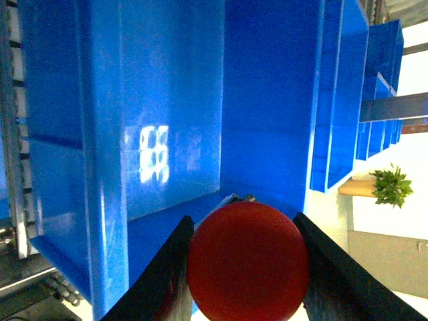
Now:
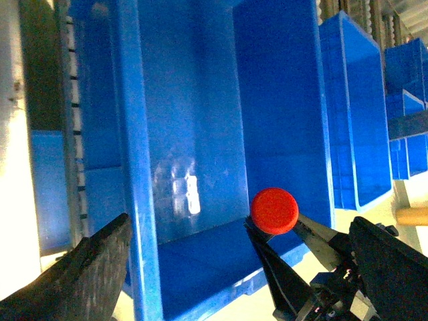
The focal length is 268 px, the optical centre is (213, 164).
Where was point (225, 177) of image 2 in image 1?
[198, 149]
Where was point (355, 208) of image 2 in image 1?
[323, 191]
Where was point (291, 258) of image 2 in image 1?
hidden
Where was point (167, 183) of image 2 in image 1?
[134, 154]
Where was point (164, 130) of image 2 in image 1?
[135, 90]
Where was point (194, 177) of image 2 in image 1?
[165, 148]
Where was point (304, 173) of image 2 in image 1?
[284, 154]
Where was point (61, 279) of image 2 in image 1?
on the gripper
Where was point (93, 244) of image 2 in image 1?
on the gripper
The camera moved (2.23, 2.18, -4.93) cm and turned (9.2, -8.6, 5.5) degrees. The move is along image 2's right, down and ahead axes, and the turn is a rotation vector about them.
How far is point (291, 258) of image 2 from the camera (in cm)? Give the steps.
Match in image 1: hidden, so can't triangulate
Depth by eye ~ 30.4 cm
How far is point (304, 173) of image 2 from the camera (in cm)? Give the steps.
Match in image 1: (284, 154)
Lens distortion: small
Without the rotation = (284, 154) rotated by (-9.2, 8.6, -5.5) degrees = (330, 189)
Disparity in x = 330 - 304 = 26 px
Pixels from centre = 330 - 213 = 117 px
Depth = (focal length * move right - pixels from centre * move ahead) / disparity = (268 * 2.23 - 117 * (-4.93)) / 26 = (597.64 - (-576.81)) / 26 = 1174.45 / 26 = 45.2 cm
